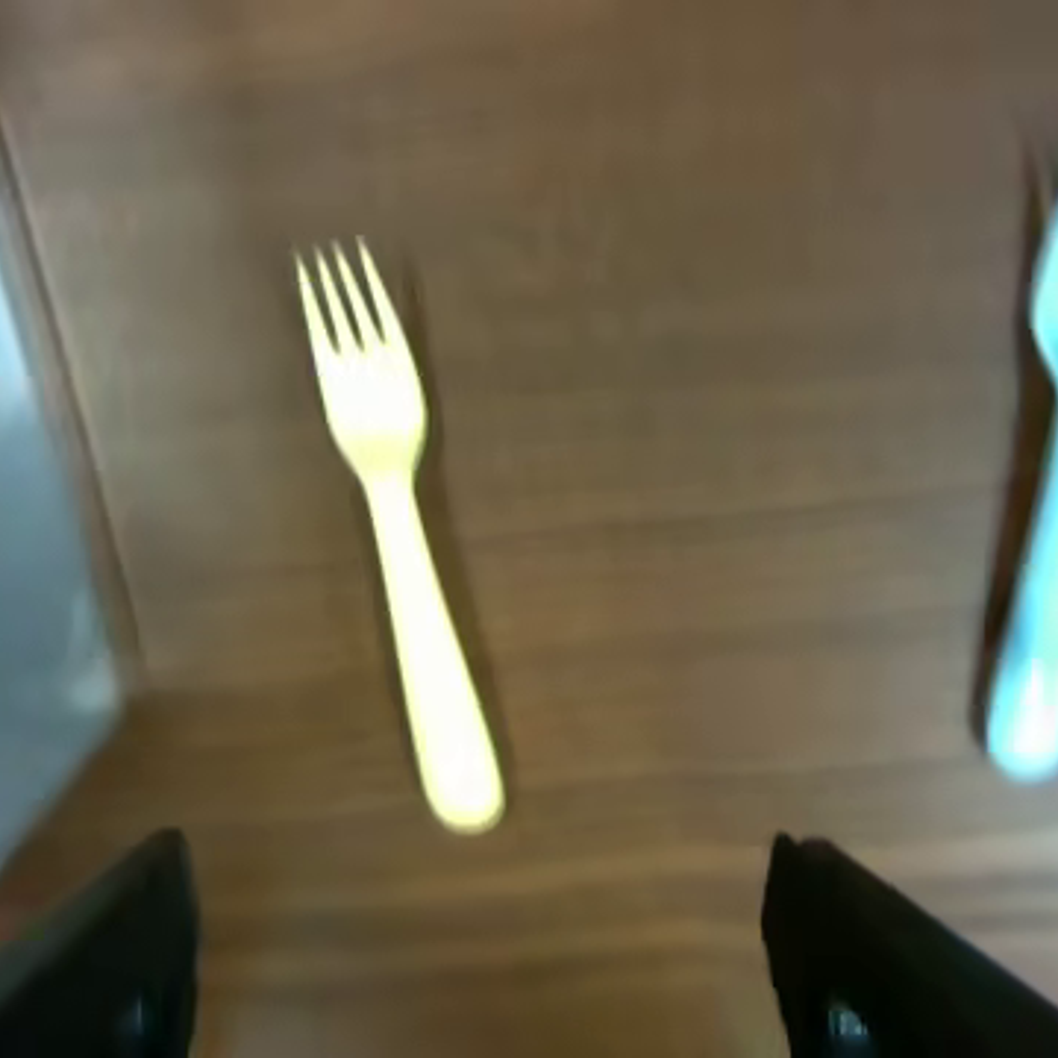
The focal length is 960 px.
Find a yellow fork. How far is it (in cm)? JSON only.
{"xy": [407, 530], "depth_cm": 24.9}
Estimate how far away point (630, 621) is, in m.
0.260
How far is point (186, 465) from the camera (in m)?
0.258
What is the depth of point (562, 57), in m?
0.225
